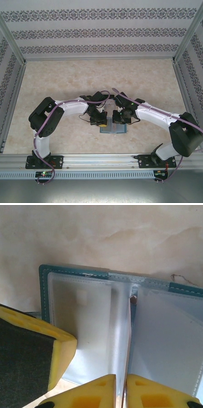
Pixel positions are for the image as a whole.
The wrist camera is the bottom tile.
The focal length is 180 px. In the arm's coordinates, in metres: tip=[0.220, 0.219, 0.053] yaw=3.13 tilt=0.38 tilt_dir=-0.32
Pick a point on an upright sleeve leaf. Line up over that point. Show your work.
Upright sleeve leaf: pixel (126, 335)
Spot straight below the gripper: (139, 349)
Gap right in the picture ≈ -0.010 m
Gap up in the picture ≈ 0.007 m
Picture right, in the arm's axes = (cos(yaw), sin(yaw)) = (cos(3.13), sin(3.13)) = (-1.000, 0.012)
Picture up, in the arm's axes = (-sin(yaw), cos(yaw)) = (-0.012, -1.000)
Move = gap right × picture right + gap up × picture up = -0.010 × (-1.000, 0.012) + 0.007 × (-0.012, -1.000) = (0.010, -0.007) m
New position = tip + move = (0.220, 0.219) + (0.010, -0.007) = (0.230, 0.212) m
Length of the move = √(0.010² + (-0.007)²) = 0.012 m
Lined up before the move (within 0.02 m)? 0.012 < 0.02, so yes
